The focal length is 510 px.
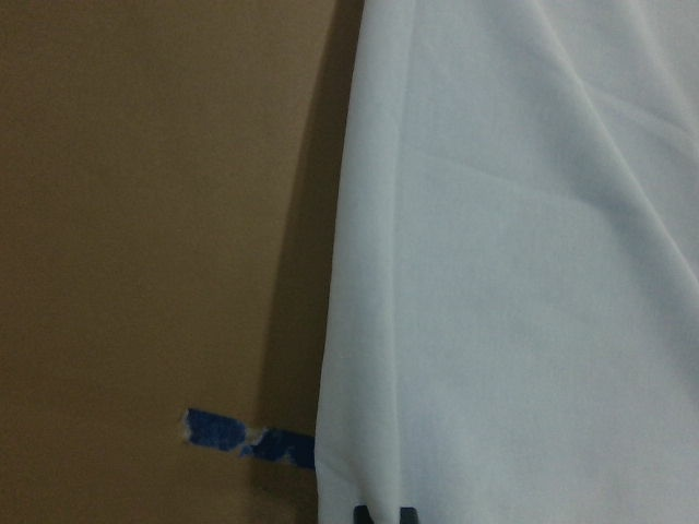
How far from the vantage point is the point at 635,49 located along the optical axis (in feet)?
0.755

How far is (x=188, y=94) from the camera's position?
0.155 m

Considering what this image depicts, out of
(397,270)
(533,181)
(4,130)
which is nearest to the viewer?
(4,130)

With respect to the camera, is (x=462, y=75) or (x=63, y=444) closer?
(x=63, y=444)

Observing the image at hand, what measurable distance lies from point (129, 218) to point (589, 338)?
0.182 meters

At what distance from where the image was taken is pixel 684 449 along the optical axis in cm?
23.1

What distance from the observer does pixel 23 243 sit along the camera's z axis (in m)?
0.137

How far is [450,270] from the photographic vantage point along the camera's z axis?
0.188 meters

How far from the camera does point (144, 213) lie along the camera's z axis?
0.149m

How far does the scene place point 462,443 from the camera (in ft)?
0.612

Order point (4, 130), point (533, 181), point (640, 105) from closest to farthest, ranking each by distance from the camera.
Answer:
1. point (4, 130)
2. point (533, 181)
3. point (640, 105)

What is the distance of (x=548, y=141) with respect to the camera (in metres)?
0.208

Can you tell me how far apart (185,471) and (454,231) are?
12.1 centimetres

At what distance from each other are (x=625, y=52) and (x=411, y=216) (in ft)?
0.447

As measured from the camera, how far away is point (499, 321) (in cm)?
19.6

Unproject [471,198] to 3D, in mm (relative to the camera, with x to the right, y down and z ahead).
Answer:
(46, -25, 193)

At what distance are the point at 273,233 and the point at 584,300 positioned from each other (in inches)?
5.32

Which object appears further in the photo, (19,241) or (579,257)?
(579,257)

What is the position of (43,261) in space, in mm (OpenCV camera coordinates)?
(-84, -1, 139)

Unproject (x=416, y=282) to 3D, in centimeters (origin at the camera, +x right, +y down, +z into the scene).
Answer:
(2.4, 0.6, 18.3)

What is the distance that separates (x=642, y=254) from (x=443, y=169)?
0.351ft

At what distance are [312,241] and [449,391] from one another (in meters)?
0.075

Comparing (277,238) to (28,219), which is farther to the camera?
(277,238)
